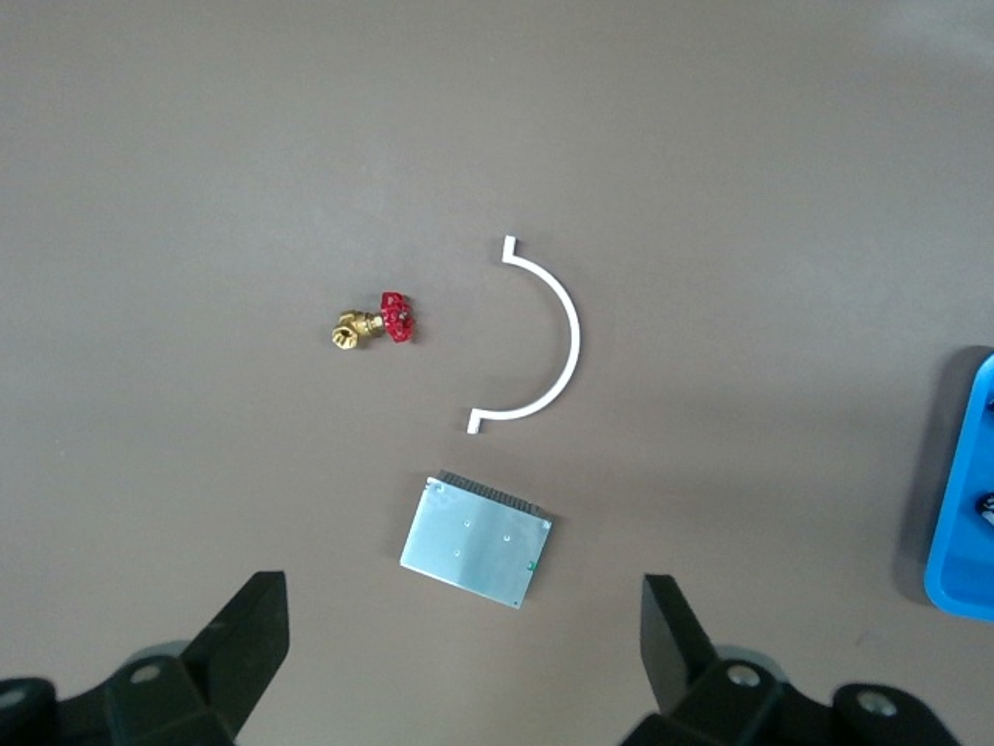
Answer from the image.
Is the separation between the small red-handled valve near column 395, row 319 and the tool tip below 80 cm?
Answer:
yes
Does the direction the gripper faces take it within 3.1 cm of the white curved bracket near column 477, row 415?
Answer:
yes
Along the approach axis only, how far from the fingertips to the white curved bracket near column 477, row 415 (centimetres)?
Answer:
about 43.4 cm
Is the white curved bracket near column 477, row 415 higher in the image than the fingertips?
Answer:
yes
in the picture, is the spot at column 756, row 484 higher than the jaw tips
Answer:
yes
